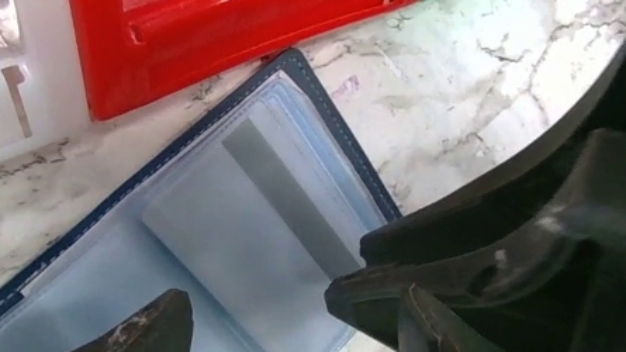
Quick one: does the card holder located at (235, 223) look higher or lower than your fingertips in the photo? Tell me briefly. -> The card holder located at (235, 223) is higher in the photo.
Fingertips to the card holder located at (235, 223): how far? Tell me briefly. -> 6.6 cm from the fingertips.
